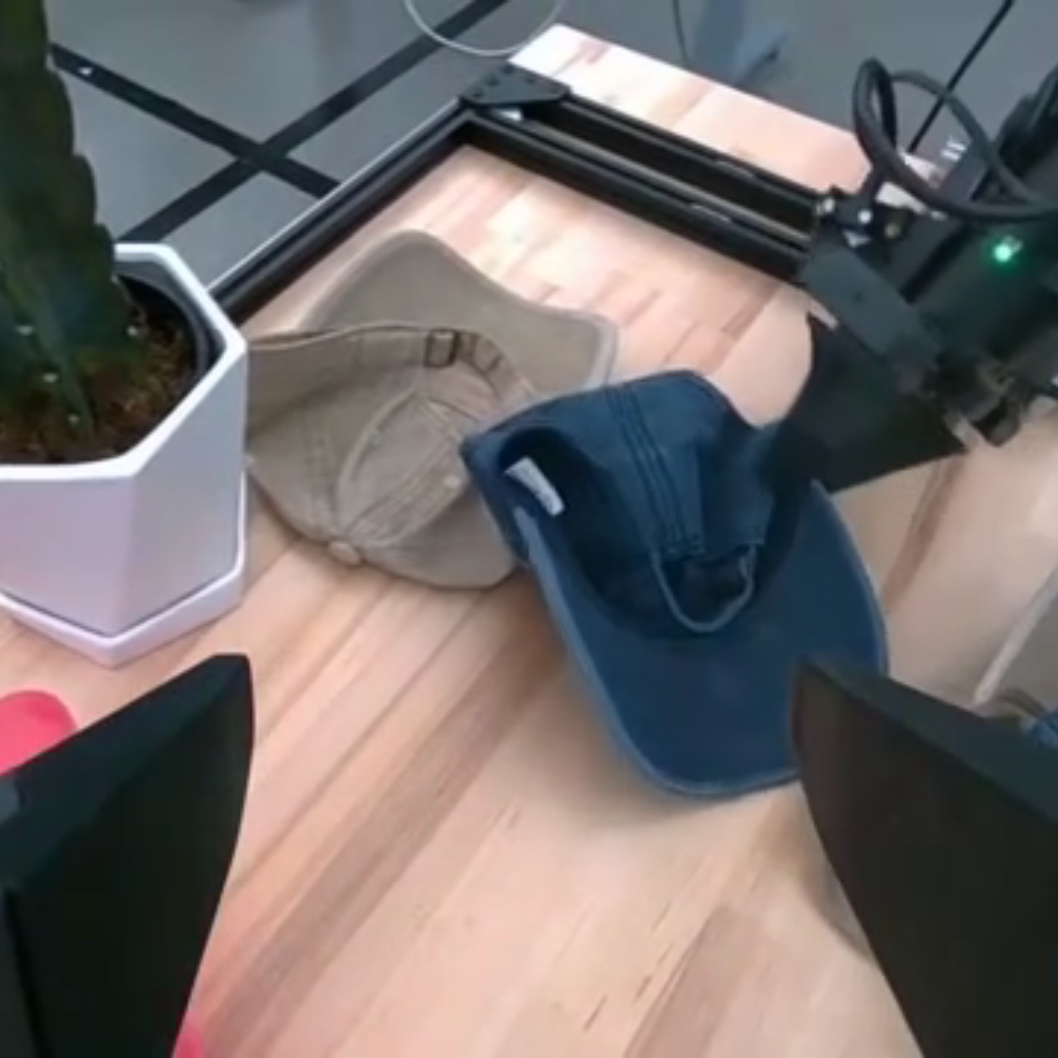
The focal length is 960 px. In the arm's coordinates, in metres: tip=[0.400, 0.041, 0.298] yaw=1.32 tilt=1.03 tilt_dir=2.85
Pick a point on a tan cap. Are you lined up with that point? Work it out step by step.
Tan cap: at (392, 415)
Spot straight below the gripper: below the image
Gap right in the image ≈ -0.023 m
Gap up in the image ≈ 0.329 m
Image right, in the arm's axes = (cos(yaw), sin(yaw)) = (cos(1.32), sin(1.32)) = (0.248, 0.969)
Image up, in the arm's axes = (-sin(yaw), cos(yaw)) = (-0.969, 0.248)
Move = gap right * image right + gap up * image up = -0.023 * (0.248, 0.969) + 0.329 * (-0.969, 0.248) = (-0.325, 0.059) m
Goal = tip + move = (0.400, 0.041) + (-0.325, 0.059) = (0.075, 0.100) m
Distance to move = sqrt((-0.325)^2 + 0.059^2) = 0.330 m
Lined up (within 0.02 m)? 0.330 >= 0.02, so no
